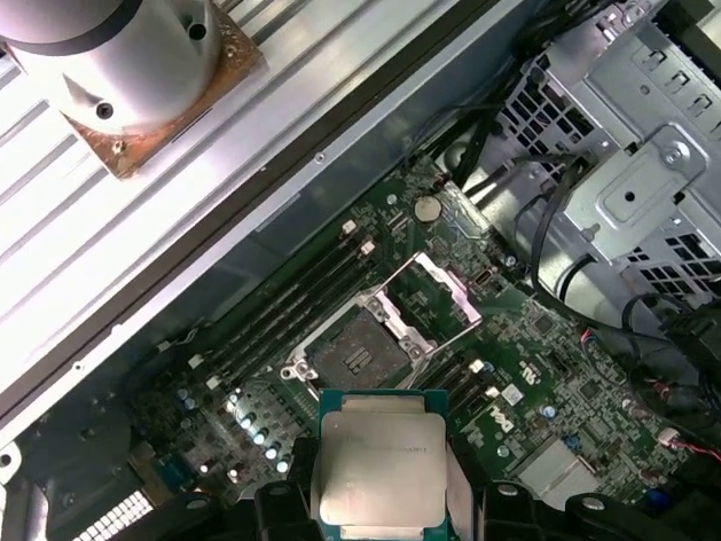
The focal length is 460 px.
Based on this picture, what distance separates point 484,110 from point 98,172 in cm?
31.9

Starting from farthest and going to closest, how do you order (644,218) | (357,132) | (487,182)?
(487,182)
(644,218)
(357,132)

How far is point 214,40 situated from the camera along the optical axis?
14.12 inches

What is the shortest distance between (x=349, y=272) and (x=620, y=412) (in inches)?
8.93

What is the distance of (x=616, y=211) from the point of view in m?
0.264

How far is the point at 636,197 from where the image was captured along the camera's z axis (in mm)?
265

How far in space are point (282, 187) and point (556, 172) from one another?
0.786 ft

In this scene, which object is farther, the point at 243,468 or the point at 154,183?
the point at 154,183

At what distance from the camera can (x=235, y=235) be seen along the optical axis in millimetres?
196

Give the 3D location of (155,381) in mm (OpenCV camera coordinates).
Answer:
(-153, 83, 336)

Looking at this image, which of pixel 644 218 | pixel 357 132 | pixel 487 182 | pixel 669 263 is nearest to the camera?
pixel 357 132

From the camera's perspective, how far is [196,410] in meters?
0.337

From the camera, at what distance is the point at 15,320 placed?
1.193 feet

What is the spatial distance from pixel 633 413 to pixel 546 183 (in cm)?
18.4

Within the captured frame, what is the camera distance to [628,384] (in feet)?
1.073

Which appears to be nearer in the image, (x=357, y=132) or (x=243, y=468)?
(x=357, y=132)

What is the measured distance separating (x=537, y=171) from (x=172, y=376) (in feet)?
1.057

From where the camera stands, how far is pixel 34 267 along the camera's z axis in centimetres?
36.8

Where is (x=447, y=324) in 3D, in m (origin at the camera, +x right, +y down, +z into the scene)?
(0.065, 0.041, 0.341)

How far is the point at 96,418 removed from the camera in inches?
10.50

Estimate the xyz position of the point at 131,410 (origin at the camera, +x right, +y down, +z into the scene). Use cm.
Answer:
(-17.1, 10.5, 33.5)

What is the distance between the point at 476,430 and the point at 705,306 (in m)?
0.171

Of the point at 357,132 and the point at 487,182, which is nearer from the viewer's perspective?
the point at 357,132
